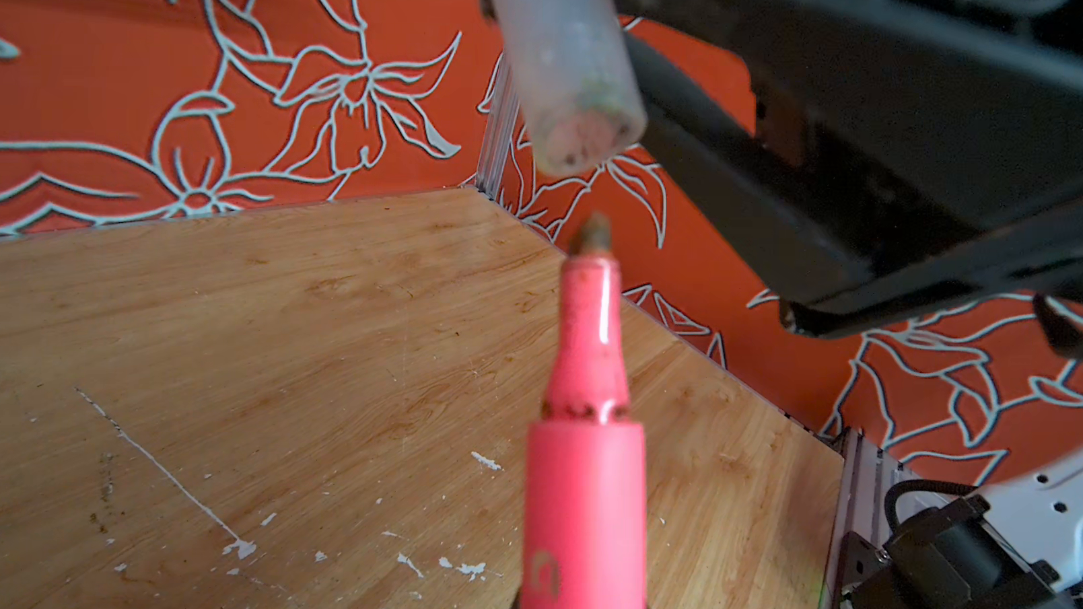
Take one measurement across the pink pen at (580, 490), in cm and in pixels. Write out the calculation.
Actual span ≈ 1.5 cm
Edges: (527, 490), (645, 490)
Span in the image = 645 - 527 = 118 px
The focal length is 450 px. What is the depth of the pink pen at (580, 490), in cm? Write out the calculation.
Depth = focal length * actual span / span in the image = 450 * 1.5 / 118 = 5.7 cm
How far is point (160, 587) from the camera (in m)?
0.26
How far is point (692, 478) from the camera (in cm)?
46.8
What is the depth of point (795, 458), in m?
0.55
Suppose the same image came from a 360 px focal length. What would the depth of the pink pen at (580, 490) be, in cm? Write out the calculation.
Depth = focal length * actual span / span in the image = 360 * 1.5 / 118 = 4.6 cm
